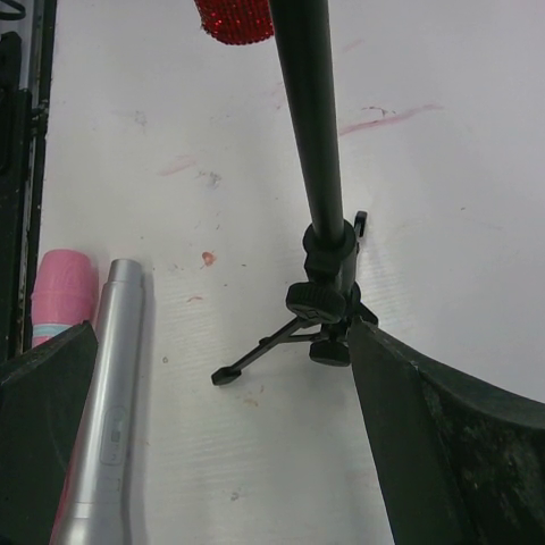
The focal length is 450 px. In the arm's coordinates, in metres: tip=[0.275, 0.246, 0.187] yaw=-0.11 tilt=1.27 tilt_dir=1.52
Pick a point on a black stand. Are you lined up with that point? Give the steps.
Black stand: pixel (325, 301)
Where the gripper would land, going straight down: (283, 398)
Gap right in the picture ≈ 0.035 m
Gap up in the picture ≈ 0.013 m
Picture right, in the arm's axes = (cos(yaw), sin(yaw)) = (cos(-0.11), sin(-0.11)) = (0.994, -0.110)
Picture up, in the arm's axes = (-sin(yaw), cos(yaw)) = (0.110, 0.994)
Move = gap right × picture right + gap up × picture up = 0.035 × (0.994, -0.110) + 0.013 × (0.110, 0.994) = (0.036, 0.009) m
Goal = tip + move = (0.275, 0.246) + (0.036, 0.009) = (0.311, 0.255) m
Distance to move = √(0.036² + 0.009²) = 0.037 m
Lined up (within 0.02 m)? 0.037 ≥ 0.02, so no
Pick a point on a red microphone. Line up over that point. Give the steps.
Red microphone: pixel (234, 22)
Where the gripper would land, going straight down: (283, 398)
Gap right in the picture ≈ 0.011 m (measured parallel to the ground, though from here the point appears left of the landing spot)
Gap up in the picture ≈ 0.109 m
Picture right, in the arm's axes = (cos(yaw), sin(yaw)) = (cos(-0.11), sin(-0.11)) = (0.994, -0.110)
Picture up, in the arm's axes = (-sin(yaw), cos(yaw)) = (0.110, 0.994)
Move = gap right × picture right + gap up × picture up = 0.011 × (0.994, -0.110) + 0.109 × (0.110, 0.994) = (0.023, 0.107) m
Goal = tip + move = (0.275, 0.246) + (0.023, 0.107) = (0.298, 0.353) m
Distance to move = √(0.023² + 0.107²) = 0.109 m
Already lined up (within 0.02 m)? 0.109 ≥ 0.02, so no
